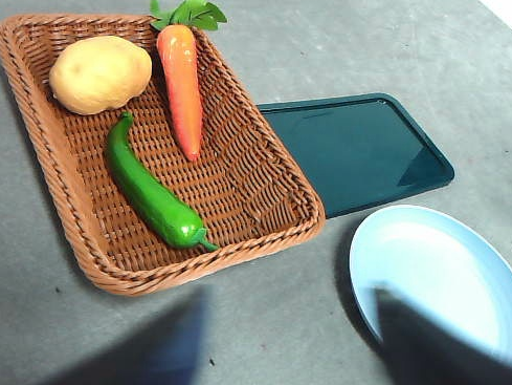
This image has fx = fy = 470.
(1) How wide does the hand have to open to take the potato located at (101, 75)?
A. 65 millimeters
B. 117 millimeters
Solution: A.
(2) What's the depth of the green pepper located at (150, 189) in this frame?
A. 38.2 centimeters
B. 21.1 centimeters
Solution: A.
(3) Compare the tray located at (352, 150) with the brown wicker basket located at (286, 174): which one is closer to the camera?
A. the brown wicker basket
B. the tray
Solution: A.
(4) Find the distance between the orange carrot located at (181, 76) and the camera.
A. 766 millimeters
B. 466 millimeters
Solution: B.
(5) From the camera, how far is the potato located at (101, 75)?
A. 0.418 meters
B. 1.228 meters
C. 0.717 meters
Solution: A.
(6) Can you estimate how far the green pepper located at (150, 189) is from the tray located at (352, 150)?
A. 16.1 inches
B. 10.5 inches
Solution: B.
